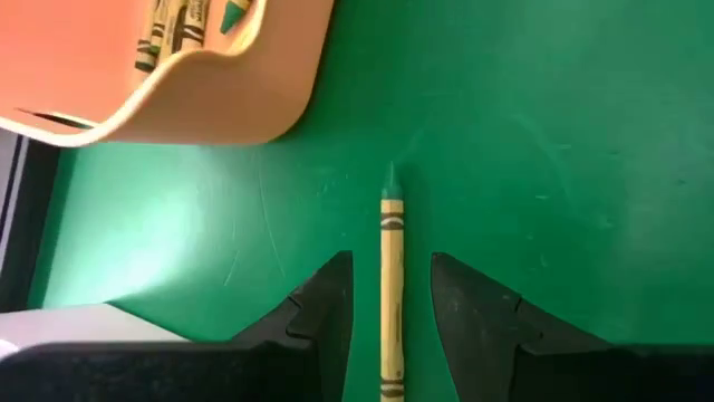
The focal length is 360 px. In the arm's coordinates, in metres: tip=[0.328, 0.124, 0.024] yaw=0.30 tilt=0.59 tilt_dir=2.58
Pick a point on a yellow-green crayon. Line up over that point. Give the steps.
Yellow-green crayon: pixel (393, 200)
Spot straight below the gripper: (418, 261)
Error right in the image ≈ -0.008 m
Error up in the image ≈ 0.022 m
Image right, in the arm's axes = (cos(yaw), sin(yaw)) = (cos(0.30), sin(0.30)) = (0.955, 0.296)
Image up, in the arm's axes = (-sin(yaw), cos(yaw)) = (-0.296, 0.955)
Move = error right × image right + error up × image up = -0.008 × (0.955, 0.296) + 0.022 × (-0.296, 0.955) = (-0.014, 0.019) m
Goal = tip + move = (0.328, 0.124) + (-0.014, 0.019) = (0.314, 0.143) m
Distance to move = √((-0.014)² + 0.019²) = 0.024 m
Lined up already (within 0.02 m)? 0.024 ≥ 0.02, so no
